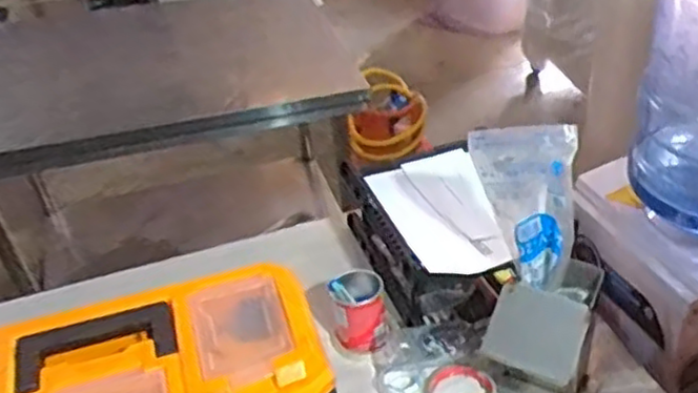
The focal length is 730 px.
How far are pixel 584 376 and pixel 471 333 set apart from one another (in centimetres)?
16.6

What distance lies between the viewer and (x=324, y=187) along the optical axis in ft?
8.808

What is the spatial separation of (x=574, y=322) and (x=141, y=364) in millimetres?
473

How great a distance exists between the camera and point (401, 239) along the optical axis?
109.3 cm

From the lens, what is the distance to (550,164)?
31.62 inches

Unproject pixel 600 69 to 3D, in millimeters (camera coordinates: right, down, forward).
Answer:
(807, -410, 2273)

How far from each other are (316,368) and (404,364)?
23.0 centimetres

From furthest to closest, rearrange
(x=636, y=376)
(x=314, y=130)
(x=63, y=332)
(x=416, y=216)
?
(x=314, y=130) > (x=416, y=216) > (x=636, y=376) > (x=63, y=332)

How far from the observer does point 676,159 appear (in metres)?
0.953

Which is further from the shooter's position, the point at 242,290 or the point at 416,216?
the point at 416,216

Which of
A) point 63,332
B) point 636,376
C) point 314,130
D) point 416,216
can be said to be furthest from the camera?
point 314,130

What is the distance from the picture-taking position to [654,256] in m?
0.995

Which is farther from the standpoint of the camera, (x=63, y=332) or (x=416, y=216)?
(x=416, y=216)

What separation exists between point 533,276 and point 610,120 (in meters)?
1.600

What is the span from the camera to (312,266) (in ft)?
4.060

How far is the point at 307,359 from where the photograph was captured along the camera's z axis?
0.761m

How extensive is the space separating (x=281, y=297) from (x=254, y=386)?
0.115 metres

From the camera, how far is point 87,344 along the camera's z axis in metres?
0.834

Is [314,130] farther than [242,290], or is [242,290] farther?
[314,130]

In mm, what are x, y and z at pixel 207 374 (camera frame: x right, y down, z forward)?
(-136, 179, 758)

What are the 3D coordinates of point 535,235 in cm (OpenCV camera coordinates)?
(22.2, 4.6, 84.4)

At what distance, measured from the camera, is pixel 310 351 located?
30.01 inches

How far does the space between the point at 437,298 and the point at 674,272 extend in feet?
1.133
